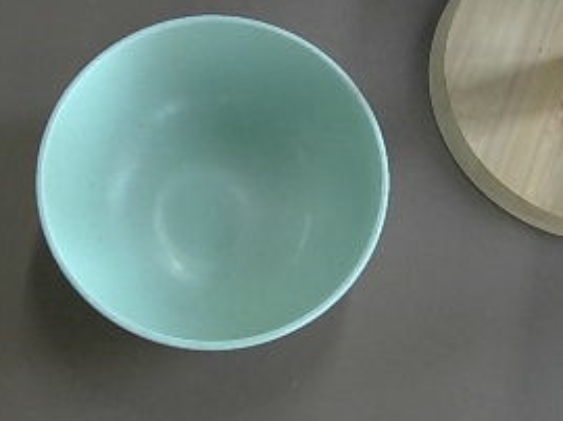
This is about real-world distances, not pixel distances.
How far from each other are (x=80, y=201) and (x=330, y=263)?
0.336 feet

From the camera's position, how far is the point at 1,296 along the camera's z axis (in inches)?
16.11

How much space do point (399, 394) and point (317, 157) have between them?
0.348 ft

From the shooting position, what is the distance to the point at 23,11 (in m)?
0.45

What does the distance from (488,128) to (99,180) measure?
0.17 metres

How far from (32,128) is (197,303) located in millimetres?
112

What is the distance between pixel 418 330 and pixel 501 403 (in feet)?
0.15

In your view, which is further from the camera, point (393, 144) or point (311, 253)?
point (393, 144)

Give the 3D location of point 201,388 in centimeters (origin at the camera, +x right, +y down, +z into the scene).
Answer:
(-3.4, 7.5, 40.3)

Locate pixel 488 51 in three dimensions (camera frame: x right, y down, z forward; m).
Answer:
(0.094, -0.073, 0.438)

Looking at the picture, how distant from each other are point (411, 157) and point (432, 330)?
79 millimetres

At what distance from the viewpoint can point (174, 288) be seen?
40.1cm

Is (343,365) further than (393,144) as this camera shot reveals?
No

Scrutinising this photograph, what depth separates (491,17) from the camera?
0.44 m

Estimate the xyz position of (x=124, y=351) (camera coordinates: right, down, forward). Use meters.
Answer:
(-0.066, 0.059, 0.406)

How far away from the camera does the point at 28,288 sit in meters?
0.41

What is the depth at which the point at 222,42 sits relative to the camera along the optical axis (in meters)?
0.39

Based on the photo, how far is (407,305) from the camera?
41.7 cm

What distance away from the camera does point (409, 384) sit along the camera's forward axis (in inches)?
16.04

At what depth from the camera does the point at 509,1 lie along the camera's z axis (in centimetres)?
44.6

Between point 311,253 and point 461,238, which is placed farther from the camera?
point 461,238
